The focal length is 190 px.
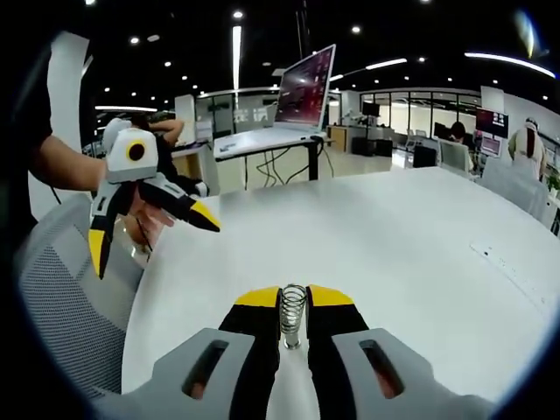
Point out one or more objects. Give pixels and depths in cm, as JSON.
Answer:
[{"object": "spring", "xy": [293, 317], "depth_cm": 11.7}]

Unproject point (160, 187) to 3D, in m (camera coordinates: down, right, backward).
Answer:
(-0.023, -0.152, -0.186)

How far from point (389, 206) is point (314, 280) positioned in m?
0.284

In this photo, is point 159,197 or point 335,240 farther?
point 335,240

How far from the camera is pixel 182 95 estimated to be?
13.999ft

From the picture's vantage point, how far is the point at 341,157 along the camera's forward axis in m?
4.298

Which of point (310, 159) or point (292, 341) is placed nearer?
point (292, 341)

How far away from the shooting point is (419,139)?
3923mm

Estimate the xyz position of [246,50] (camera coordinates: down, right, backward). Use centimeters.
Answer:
(-342.9, -88.9, -293.7)

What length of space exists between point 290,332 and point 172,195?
7.48 inches

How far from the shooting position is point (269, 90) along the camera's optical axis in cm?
493.7

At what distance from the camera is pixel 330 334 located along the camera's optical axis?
6.1 cm

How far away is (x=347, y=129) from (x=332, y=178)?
14.844 ft

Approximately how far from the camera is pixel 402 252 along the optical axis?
25.1 cm

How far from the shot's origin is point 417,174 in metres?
0.627

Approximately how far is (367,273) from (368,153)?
4922 mm

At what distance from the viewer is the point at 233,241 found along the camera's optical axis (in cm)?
31.2

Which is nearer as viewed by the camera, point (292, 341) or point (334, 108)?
point (292, 341)
